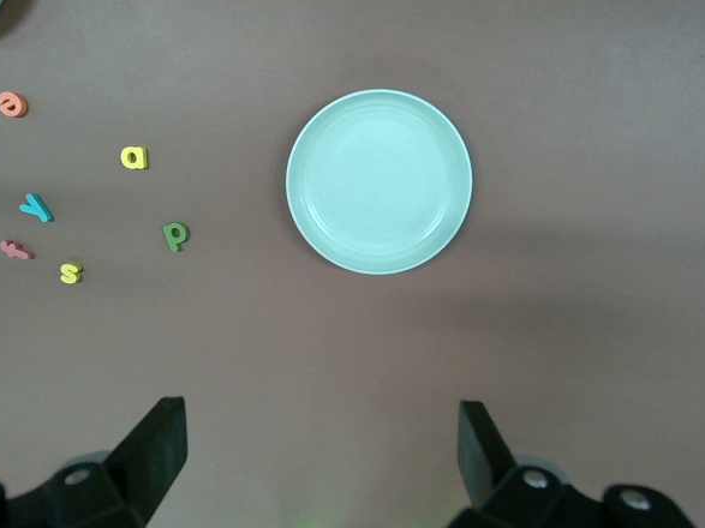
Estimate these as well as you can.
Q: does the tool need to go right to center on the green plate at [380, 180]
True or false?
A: true
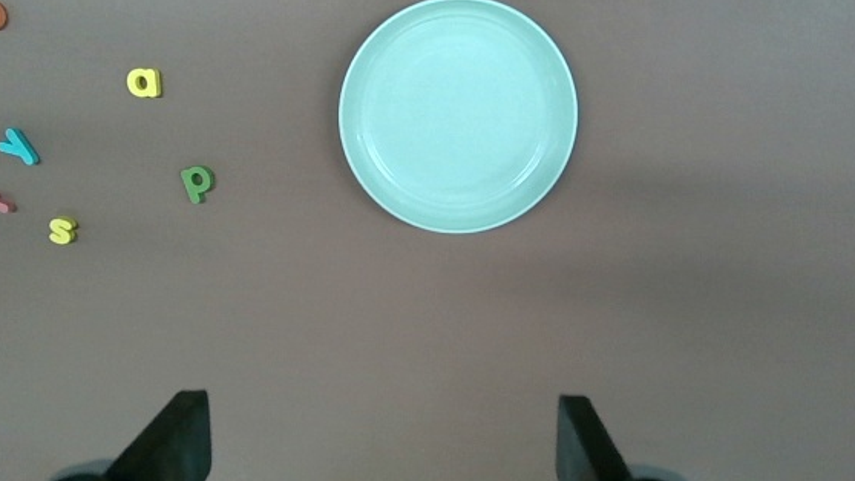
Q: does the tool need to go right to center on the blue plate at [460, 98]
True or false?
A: true
